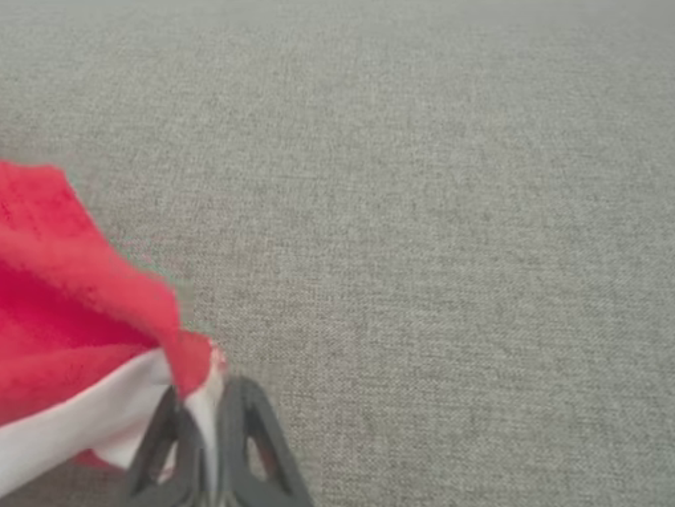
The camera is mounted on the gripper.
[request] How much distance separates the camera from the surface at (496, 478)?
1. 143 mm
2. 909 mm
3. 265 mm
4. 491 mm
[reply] 1.
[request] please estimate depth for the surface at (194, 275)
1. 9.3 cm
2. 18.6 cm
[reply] 2.
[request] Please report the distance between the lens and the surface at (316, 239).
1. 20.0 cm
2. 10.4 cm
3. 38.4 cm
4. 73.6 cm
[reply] 1.
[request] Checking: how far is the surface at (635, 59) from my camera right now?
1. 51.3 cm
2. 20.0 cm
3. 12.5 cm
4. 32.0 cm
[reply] 4.
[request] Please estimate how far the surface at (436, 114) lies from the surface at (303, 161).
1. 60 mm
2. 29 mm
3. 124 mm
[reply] 1.
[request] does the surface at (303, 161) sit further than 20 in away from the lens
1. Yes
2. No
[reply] 2.
